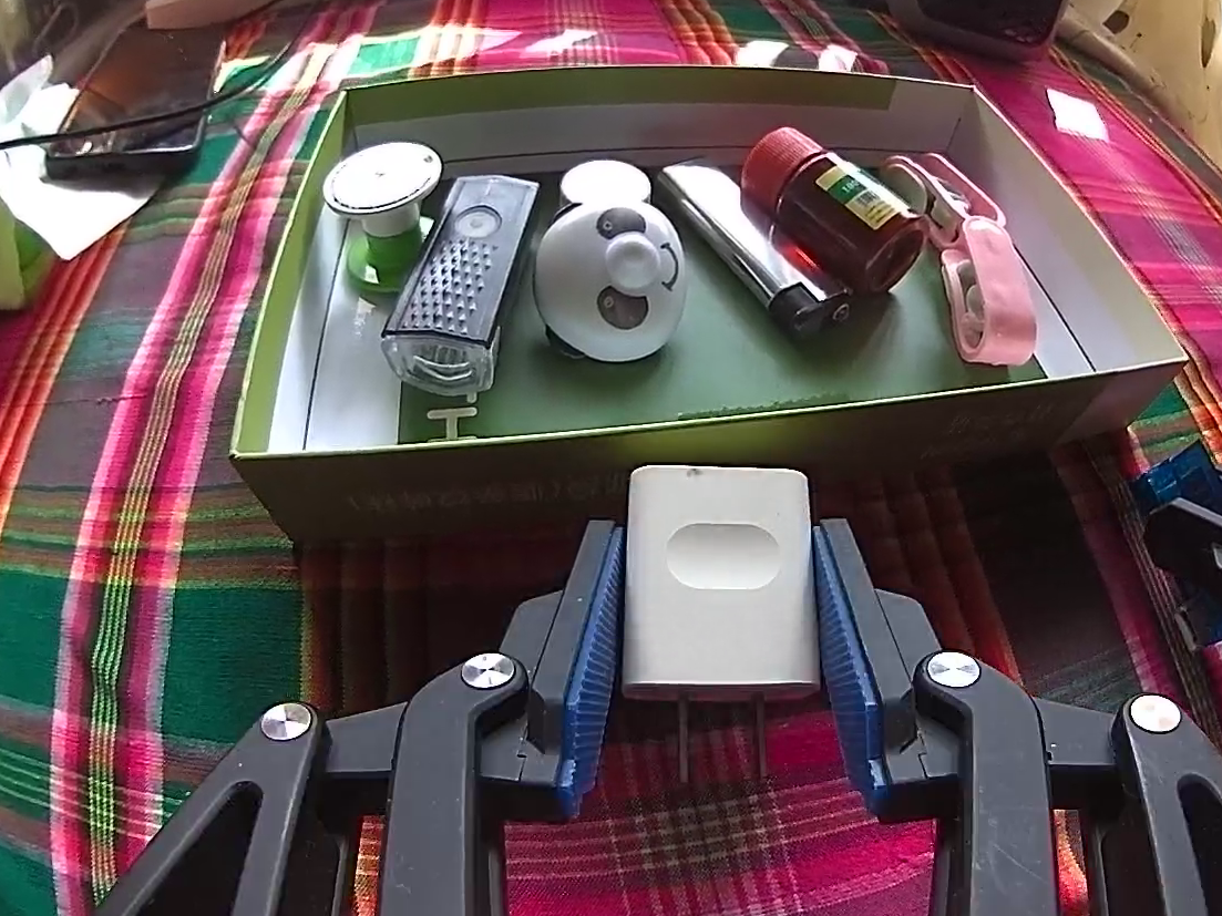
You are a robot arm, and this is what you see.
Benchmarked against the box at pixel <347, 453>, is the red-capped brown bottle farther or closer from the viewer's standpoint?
farther
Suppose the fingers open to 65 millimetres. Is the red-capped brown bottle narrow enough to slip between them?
yes
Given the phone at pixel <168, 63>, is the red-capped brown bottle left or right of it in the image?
right
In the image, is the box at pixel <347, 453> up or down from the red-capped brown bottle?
down
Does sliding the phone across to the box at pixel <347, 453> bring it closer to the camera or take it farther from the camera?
closer
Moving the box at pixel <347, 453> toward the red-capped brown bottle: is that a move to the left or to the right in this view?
right
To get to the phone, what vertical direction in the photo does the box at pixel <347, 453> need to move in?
up
